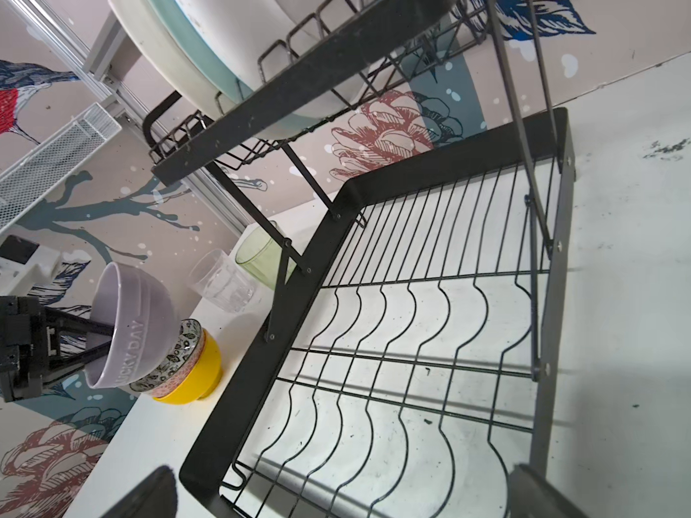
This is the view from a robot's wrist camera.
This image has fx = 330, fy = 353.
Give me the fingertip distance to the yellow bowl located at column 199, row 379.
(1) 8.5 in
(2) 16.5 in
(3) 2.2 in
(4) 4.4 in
(2) 16.5 in
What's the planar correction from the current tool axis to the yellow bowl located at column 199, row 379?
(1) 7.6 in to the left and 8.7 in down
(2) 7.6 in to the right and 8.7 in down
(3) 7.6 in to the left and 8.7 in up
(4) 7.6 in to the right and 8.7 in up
(1) 7.6 in to the left and 8.7 in down
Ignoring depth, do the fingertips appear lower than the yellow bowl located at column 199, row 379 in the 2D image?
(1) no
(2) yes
(2) yes
